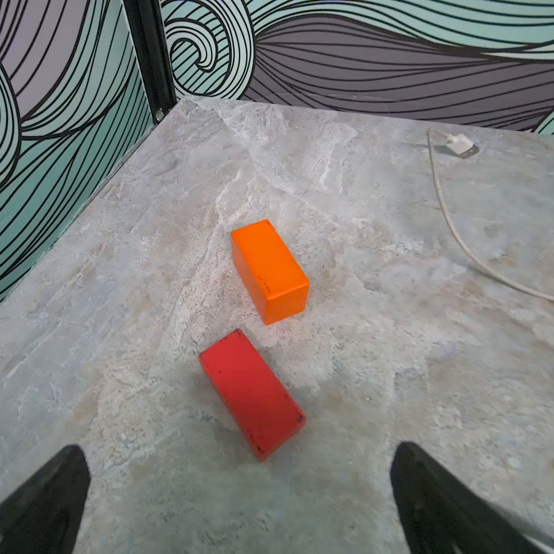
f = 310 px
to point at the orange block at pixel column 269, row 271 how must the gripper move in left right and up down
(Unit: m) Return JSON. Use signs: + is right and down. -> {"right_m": 0.020, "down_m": -0.007}
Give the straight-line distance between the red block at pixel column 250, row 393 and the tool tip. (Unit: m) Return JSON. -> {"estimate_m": 0.071}
